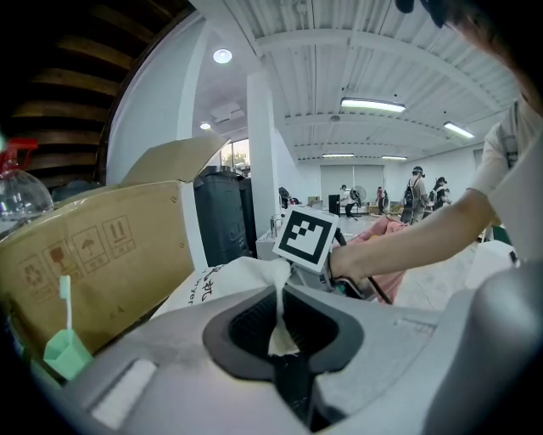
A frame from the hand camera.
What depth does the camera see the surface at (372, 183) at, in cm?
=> 432.0 cm.
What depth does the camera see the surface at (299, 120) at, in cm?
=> 237.3 cm.
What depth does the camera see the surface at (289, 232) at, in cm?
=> 15.2 cm.
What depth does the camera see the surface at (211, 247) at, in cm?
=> 82.5 cm.
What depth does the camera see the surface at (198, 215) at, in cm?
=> 77.6 cm.
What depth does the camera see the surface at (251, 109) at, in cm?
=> 109.4 cm.
